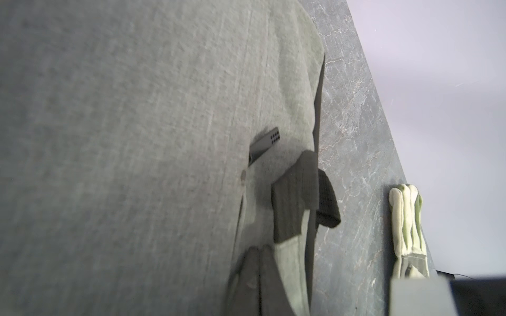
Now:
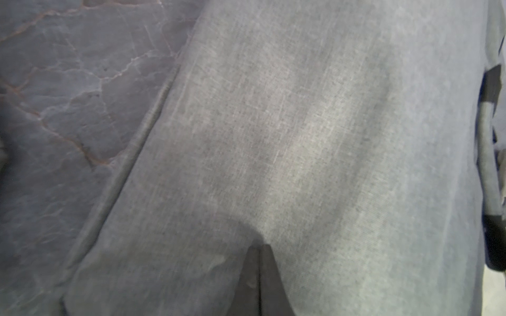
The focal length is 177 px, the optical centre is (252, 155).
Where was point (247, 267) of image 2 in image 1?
moved
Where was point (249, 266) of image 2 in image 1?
moved
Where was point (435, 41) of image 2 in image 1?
out of view
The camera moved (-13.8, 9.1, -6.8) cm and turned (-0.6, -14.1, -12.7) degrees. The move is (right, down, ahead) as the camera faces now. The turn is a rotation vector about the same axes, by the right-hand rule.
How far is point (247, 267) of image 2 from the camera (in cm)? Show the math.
Match in image 1: it moved, so can't triangulate
Depth ≈ 7.6 cm
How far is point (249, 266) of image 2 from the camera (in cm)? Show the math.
Match in image 1: it moved, so can't triangulate
Depth ≈ 7.7 cm
